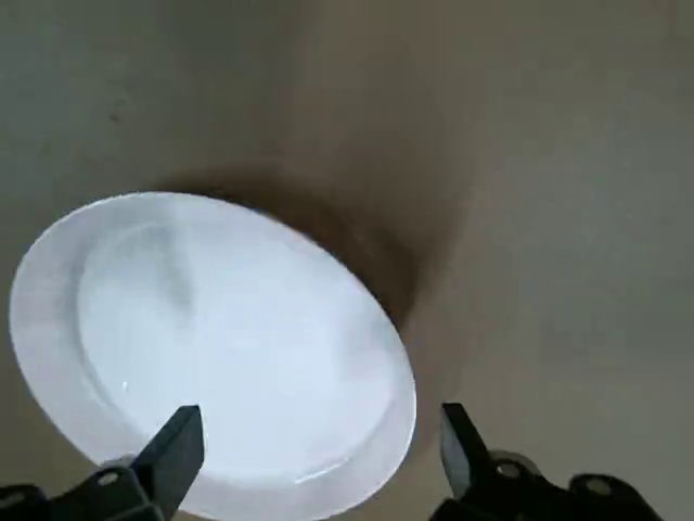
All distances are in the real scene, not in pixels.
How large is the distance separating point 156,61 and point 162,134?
0.03 metres

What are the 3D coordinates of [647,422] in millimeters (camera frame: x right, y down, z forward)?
(134, 72, 186)

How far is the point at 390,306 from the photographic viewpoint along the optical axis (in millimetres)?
179

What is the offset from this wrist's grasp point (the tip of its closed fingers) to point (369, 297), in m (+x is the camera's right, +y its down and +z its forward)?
(0.017, -0.040, 0.017)

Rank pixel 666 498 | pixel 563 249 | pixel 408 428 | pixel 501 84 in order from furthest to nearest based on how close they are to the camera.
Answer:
1. pixel 666 498
2. pixel 408 428
3. pixel 563 249
4. pixel 501 84

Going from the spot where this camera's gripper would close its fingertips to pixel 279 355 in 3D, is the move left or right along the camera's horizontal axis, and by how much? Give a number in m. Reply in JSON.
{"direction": "left", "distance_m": 0.024}

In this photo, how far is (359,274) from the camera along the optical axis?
0.574 feet

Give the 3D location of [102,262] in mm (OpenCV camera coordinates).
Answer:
(-110, 0, 187)

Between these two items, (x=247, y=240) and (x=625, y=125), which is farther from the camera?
(x=247, y=240)

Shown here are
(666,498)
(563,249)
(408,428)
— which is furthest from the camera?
(666,498)

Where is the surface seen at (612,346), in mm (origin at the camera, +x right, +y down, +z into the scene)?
(109, 35, 173)

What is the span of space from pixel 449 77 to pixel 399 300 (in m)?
0.09

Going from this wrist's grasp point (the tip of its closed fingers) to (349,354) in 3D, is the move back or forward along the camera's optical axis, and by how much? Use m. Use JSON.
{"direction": "forward", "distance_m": 0.034}

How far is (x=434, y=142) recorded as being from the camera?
0.486ft

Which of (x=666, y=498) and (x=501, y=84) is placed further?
(x=666, y=498)

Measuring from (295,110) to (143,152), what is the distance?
0.07 metres

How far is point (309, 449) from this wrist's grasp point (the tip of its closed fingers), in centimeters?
8.0

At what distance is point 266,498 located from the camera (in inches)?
9.10

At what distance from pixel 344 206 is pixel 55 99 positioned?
0.12 metres

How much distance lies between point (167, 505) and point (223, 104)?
0.13m

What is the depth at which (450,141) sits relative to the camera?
5.79 inches

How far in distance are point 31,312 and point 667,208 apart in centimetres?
26.5

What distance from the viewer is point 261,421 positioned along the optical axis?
8.54 inches

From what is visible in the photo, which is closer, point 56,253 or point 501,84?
point 501,84

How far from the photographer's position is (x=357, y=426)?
20.8 centimetres

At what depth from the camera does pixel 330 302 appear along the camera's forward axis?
0.586 ft

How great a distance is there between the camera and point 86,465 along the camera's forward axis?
0.26 m
